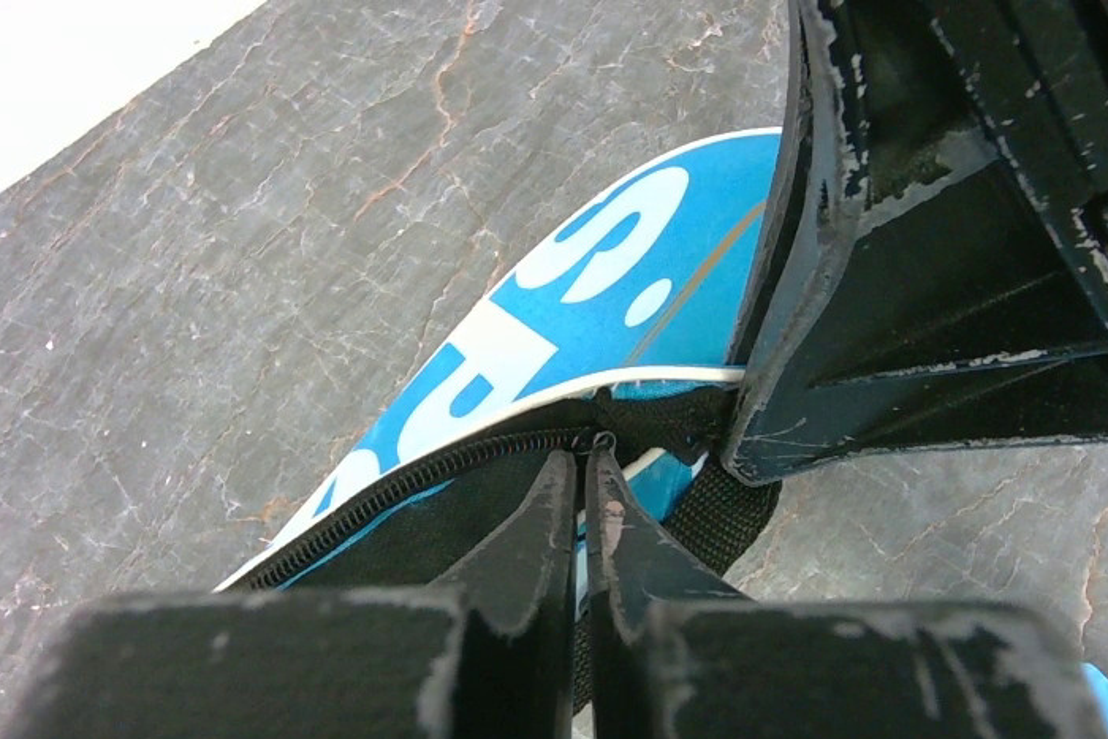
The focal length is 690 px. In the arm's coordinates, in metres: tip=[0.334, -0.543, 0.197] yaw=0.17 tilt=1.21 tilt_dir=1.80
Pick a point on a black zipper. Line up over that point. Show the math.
Black zipper: pixel (443, 466)
Going straight down, the gripper lands at: (647, 544)
Error right in the image: about -0.027 m
Error up in the image: about -0.002 m
Image right, in the arm's axes = (cos(yaw), sin(yaw)) = (cos(0.17), sin(0.17)) = (0.986, 0.169)
Image up, in the arm's axes = (-sin(yaw), cos(yaw)) = (-0.169, 0.986)
Move = error right * image right + error up * image up = -0.027 * (0.986, 0.169) + (-0.002) * (-0.169, 0.986) = (-0.026, -0.007) m
Goal = tip + move = (0.334, -0.543) + (-0.026, -0.007) = (0.308, -0.550) m
Distance to move = sqrt((-0.026)^2 + (-0.007)^2) = 0.027 m
Lined up before the move (within 0.02 m)? 0.027 >= 0.02, so no
